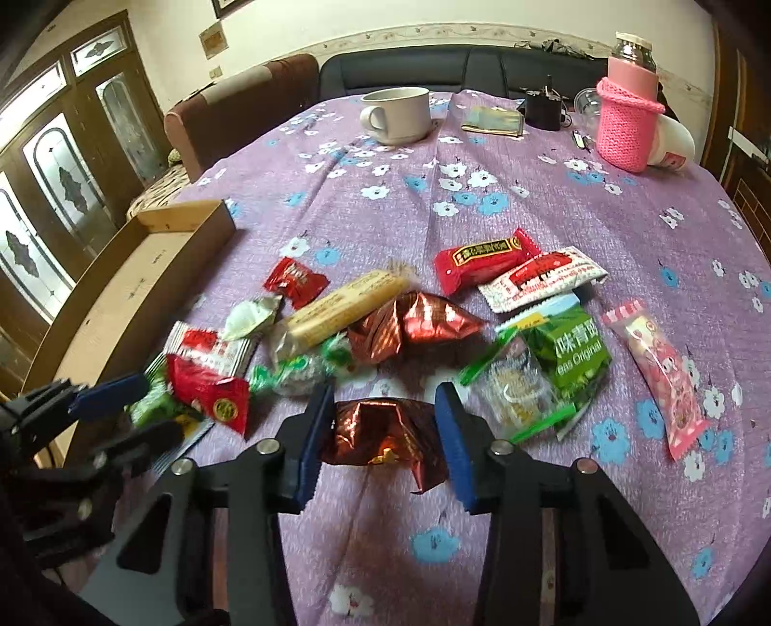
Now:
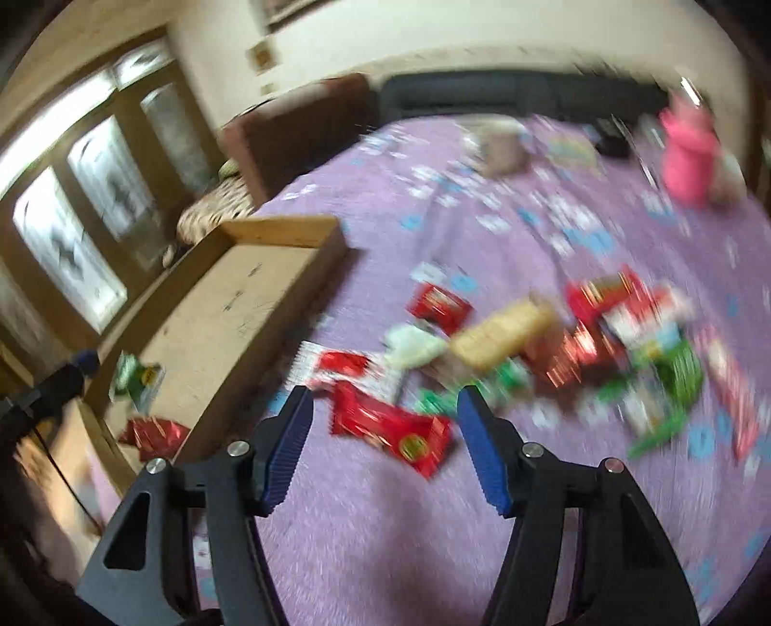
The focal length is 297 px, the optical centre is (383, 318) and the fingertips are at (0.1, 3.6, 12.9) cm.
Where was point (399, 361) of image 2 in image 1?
[233, 336]
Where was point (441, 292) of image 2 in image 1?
[295, 266]
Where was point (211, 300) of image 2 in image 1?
[122, 289]
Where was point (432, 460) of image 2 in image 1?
[239, 420]
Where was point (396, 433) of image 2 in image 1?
[210, 398]
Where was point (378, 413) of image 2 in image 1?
[197, 381]
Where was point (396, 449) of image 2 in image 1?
[211, 412]
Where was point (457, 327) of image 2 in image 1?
[308, 300]
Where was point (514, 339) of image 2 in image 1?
[350, 311]
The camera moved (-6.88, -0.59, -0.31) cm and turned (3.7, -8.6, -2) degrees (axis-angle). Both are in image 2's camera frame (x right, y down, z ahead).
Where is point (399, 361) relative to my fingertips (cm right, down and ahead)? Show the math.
Same point in image 1: (233, 336)
Lens distortion: too large to triangulate
Depth by eye: about 15.9 cm
Right of the camera = (x - centre x) * depth / focal length = (399 - 383) * 15.9 / 297 = 0.9 cm
Down from the camera = (y - centre y) * depth / focal length = (361 - 318) * 15.9 / 297 = 2.3 cm
Offset = (right, down, depth) - fingertips = (0.9, 2.3, 15.9) - (0.1, 3.6, 12.9) = (0.8, -1.3, 3.0) cm
Would closing now pinch that exact spot? no
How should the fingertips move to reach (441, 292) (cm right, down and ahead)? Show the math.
Same point in image 1: (295, 266)
Lens distortion: small
With the camera's turn undone = (295, 266) rotated by (-3.7, 8.6, 2) degrees = (344, 285)
Shift in x = 344 - 441 = -97 px
Pixels from centre = 344 - 383 = -39 px
Depth = (focal length * move right - pixels from centre * move ahead) / shift = (297 * (-6.88) - (-39) * (-0.31)) / (-97) = (-2043.36 - 12.09) / (-97) = -2055.45 / (-97) = 21.2 cm
Right of the camera = (x - centre x) * depth / focal length = (441 - 383) * 21.2 / 297 = 4.1 cm
Down from the camera = (y - centre y) * depth / focal length = (292 - 318) * 21.2 / 297 = -1.9 cm
Offset = (right, down, depth) - fingertips = (4.1, -1.9, 21.2) - (0.1, 3.6, 12.9) = (4.0, -5.5, 8.3) cm
Would closing now pinch that exact spot? no
